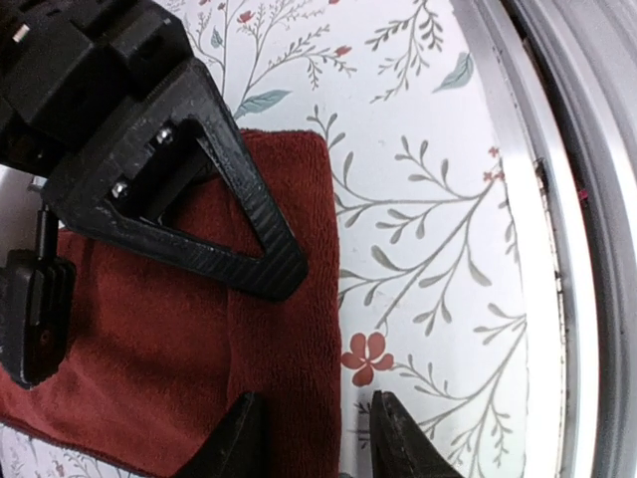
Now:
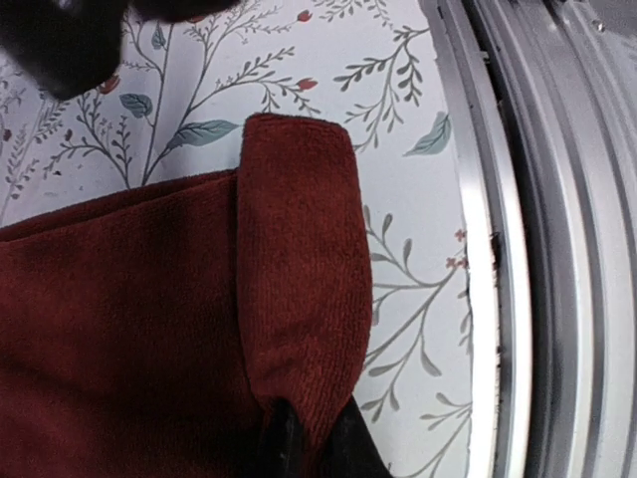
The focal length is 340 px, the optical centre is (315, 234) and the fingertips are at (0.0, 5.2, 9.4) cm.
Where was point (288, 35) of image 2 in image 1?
[323, 16]
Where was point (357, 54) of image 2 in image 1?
[383, 19]
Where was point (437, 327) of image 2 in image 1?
[481, 236]
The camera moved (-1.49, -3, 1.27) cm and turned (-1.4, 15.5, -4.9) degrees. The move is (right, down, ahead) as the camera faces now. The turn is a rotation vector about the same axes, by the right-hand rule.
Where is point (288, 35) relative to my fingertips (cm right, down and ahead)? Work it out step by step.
Same point in image 1: (323, 16)
Lens distortion: too large to triangulate
Estimated depth ≈ 13.8 cm
Right of the camera ≈ -1.3 cm
Down from the camera ≈ -9.2 cm
From the fingertips = (right, down, depth) - fingertips = (-1.3, -9.2, 13.8) - (0.0, 5.2, 9.4) = (-1.3, -14.4, 4.4) cm
If I closed now, would that point be between the fingertips? no
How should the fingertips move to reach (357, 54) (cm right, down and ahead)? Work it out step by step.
Same point in image 1: (383, 19)
Lens distortion: too large to triangulate
Estimated depth ≈ 13.4 cm
Right of the camera ≈ 1.9 cm
Down from the camera ≈ -7.9 cm
From the fingertips = (right, down, depth) - fingertips = (1.9, -7.9, 13.4) - (0.0, 5.2, 9.4) = (1.9, -13.1, 4.0) cm
If I closed now, would that point be between the fingertips? no
